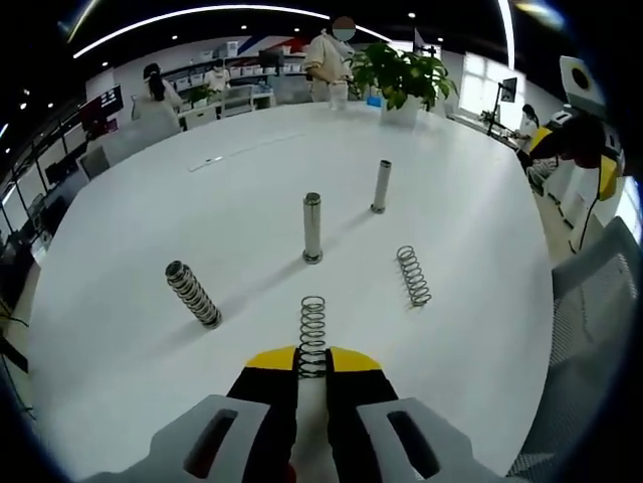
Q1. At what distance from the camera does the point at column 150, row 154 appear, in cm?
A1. Approximately 51.0 cm.

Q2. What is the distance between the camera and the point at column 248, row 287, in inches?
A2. About 6.2 in.

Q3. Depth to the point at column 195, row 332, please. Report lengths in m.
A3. That's 0.127 m.

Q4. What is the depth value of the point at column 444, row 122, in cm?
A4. Around 100.3 cm.

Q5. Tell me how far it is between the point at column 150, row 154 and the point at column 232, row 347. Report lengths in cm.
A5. Roughly 76.2 cm in a straight line.

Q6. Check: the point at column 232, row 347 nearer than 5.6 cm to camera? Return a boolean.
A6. False

